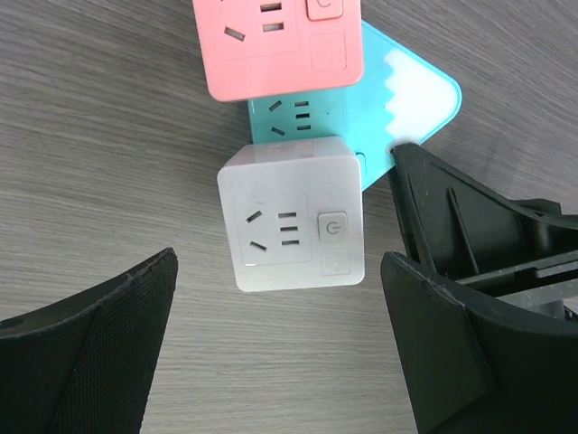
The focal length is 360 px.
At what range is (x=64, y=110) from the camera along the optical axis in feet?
0.600

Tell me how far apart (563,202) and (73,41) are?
0.445 meters

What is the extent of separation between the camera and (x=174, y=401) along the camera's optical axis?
25.5 cm

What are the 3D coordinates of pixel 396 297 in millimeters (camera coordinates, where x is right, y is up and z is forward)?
(42, -31, 140)

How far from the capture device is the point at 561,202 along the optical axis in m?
0.366

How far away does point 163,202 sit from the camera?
8.44 inches

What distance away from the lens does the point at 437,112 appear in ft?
0.632

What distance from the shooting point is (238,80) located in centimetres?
13.9

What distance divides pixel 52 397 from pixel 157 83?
0.168 m

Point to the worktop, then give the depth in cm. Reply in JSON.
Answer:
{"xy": [100, 136], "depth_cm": 19.2}

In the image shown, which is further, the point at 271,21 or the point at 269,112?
the point at 269,112

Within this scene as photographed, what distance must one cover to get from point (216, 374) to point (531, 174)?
0.335m

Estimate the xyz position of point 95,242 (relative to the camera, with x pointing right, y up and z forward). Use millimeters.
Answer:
(-114, -14, 206)

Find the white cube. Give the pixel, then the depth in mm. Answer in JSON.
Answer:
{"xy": [289, 227], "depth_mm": 149}

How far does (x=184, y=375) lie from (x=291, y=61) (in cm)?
22.0

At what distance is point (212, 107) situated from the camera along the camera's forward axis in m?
0.210

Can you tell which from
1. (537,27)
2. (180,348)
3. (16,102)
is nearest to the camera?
(16,102)

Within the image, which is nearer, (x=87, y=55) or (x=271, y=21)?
(x=271, y=21)

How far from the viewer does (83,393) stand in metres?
0.084
